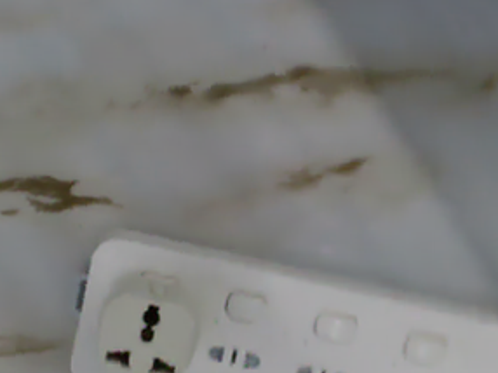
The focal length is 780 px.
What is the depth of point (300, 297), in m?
0.365
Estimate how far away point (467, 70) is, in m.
0.373
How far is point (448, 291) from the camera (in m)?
0.390
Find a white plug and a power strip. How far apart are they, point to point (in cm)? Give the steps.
White plug: pixel (150, 326), depth ≈ 34.2 cm
Power strip: pixel (366, 354), depth ≈ 36.6 cm
Difference across the image ≈ 10.1 cm
Depth difference = 36.6 − 34.2 = 2.4 cm
Straight-line distance = √(difference across the image² + depth difference²) = √(10.1² + 2.4²) = 10.4 cm
